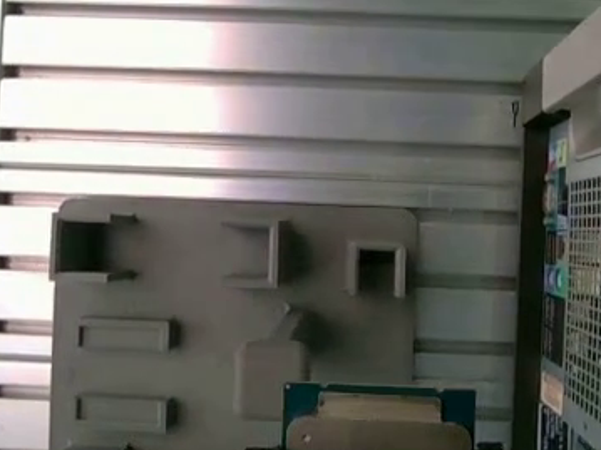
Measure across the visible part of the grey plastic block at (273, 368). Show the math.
Real size ~ 21.8 cm
Opposite edges: (53, 364), (413, 371)
Apparent size = sqrt((413 - 53)**2 + (371 - 364)**2) = 360 px
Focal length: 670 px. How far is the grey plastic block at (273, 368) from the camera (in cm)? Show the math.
Distance = focal length * real size / apparent size = 670 * 21.8 / 360 = 40.6 cm
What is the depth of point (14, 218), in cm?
41.2
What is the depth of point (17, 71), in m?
0.419
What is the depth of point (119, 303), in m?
0.402
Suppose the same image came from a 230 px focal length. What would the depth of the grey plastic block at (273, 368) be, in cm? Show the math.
Distance = focal length * real size / apparent size = 230 * 21.8 / 360 = 13.9 cm
